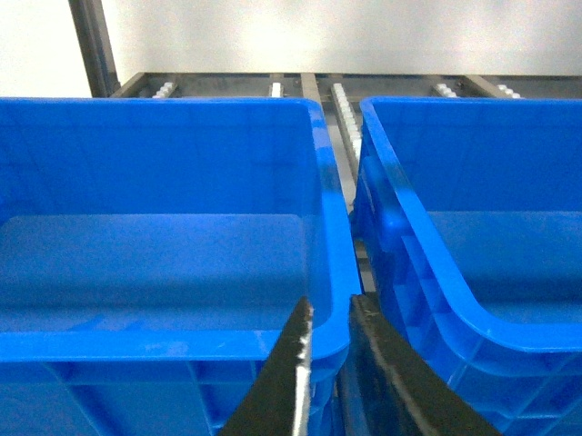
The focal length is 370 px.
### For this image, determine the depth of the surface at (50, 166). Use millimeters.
about 442mm

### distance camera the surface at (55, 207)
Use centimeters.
about 47.8cm

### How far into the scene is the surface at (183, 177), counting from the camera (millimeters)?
about 453mm

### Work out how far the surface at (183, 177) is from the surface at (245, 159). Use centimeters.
about 8.4cm

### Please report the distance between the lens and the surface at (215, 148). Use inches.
about 16.8in

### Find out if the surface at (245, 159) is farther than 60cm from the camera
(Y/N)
N

